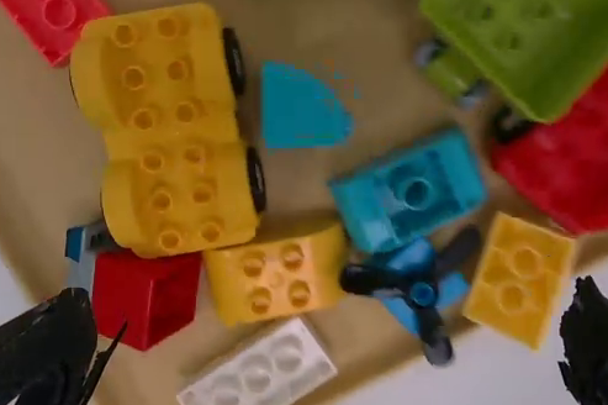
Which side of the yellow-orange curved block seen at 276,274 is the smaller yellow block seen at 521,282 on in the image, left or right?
right

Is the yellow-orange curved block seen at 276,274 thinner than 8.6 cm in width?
Yes.

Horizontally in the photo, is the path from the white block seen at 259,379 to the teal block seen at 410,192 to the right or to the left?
right

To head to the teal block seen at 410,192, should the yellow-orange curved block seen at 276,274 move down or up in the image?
up

